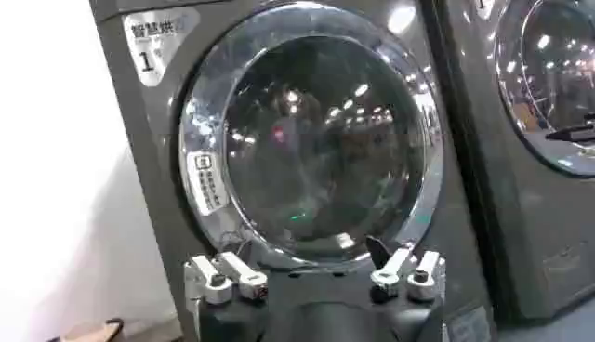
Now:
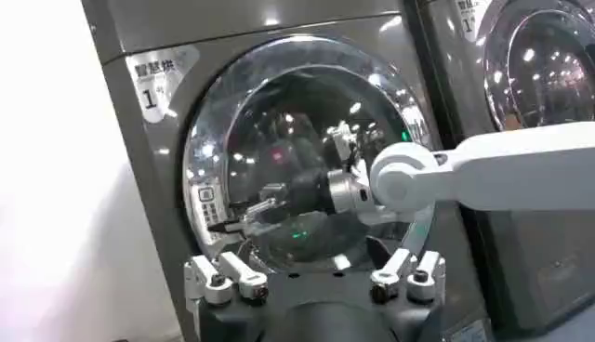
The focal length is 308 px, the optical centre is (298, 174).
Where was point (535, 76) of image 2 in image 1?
[550, 64]
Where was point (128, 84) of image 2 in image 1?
[124, 45]
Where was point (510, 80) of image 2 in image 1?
[524, 66]
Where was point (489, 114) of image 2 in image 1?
[501, 99]
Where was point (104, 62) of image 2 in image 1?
[100, 22]
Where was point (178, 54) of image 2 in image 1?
[177, 15]
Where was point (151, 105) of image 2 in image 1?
[147, 68]
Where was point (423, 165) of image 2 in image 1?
moved
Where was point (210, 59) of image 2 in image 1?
[210, 23]
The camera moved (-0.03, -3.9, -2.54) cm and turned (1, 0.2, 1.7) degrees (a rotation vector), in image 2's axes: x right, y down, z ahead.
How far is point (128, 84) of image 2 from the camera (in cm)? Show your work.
Same point in image 1: (124, 45)
Lens distortion: small
With the camera's turn undone = (124, 45) rotated by (-1, -0.2, -1.7) degrees = (120, 56)
Disparity in y = 56 - 84 = -28 px
Pixels from centre = 56 - 174 = -118 px
Depth = (focal length * move down - pixels from centre * move ahead) / disparity = (308 * (-3.9) - (-118) * (-2.54)) / (-28) = (-1201.2 - 299.72) / (-28) = -1500.92 / (-28) = 53.6 cm
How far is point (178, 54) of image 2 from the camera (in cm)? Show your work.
Same point in image 1: (177, 15)
Lens distortion: small
With the camera's turn undone = (177, 15) rotated by (-1, -0.2, -1.7) degrees = (172, 25)
Disparity in y = 25 - 54 = -29 px
Pixels from centre = 25 - 174 = -149 px
Depth = (focal length * move down - pixels from centre * move ahead) / disparity = (308 * (-3.9) - (-149) * (-2.54)) / (-29) = (-1201.2 - 378.46) / (-29) = -1579.66 / (-29) = 54.5 cm
